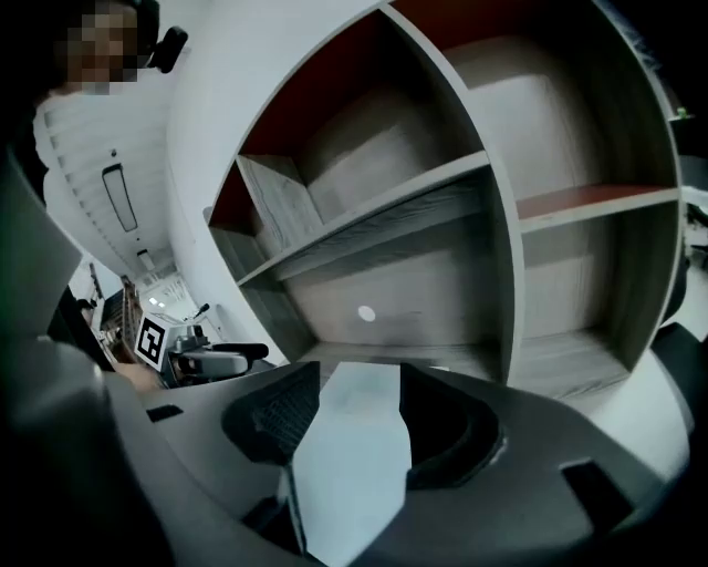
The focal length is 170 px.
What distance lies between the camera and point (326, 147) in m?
0.28

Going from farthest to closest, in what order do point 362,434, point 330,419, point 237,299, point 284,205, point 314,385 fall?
point 237,299
point 284,205
point 330,419
point 362,434
point 314,385

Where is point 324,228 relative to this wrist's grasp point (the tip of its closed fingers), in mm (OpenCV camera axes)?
(-30, -122, 102)

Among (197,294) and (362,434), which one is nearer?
(362,434)

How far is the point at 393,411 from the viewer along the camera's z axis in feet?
0.72

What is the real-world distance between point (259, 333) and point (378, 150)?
1.25 m

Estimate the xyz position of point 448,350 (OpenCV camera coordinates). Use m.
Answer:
(0.219, 0.157, 0.342)

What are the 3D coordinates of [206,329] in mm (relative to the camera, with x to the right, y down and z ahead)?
(-1278, 407, 1153)

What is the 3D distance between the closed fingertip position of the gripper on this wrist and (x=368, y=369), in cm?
26.4

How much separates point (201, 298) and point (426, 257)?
2.85 metres

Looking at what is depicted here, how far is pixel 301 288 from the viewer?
0.53 m

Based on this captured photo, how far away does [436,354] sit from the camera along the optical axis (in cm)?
35.0

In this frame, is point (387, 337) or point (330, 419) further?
point (387, 337)

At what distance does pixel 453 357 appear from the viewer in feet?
1.05

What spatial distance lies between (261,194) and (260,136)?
0.344 feet

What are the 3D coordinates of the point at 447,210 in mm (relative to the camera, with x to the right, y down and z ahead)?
(145, -110, 228)

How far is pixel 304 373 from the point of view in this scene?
0.289 ft

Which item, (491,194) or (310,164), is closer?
(491,194)

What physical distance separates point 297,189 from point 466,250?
352mm

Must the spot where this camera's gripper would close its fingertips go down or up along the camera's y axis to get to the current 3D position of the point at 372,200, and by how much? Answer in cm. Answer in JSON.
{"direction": "up", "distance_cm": 13.8}

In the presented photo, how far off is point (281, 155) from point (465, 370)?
1.937 feet

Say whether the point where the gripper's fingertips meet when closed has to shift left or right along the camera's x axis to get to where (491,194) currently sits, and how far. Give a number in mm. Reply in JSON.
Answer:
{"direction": "right", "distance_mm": 151}

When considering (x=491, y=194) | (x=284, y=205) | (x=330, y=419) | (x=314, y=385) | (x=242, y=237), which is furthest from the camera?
(x=242, y=237)

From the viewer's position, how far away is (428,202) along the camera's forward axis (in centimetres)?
23.4

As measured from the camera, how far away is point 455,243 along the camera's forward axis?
0.26 m

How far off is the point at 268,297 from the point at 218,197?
0.34 m

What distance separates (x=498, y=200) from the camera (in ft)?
0.39
